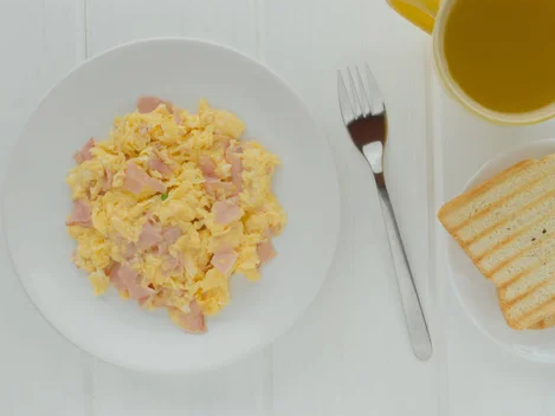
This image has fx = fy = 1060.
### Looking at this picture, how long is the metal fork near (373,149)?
approx. 0.195 m

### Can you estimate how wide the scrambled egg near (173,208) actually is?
approx. 0.133 m

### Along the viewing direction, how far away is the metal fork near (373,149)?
approx. 0.687 m

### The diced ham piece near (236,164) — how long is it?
approx. 0.029 m

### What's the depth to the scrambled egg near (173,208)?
approx. 0.657 m

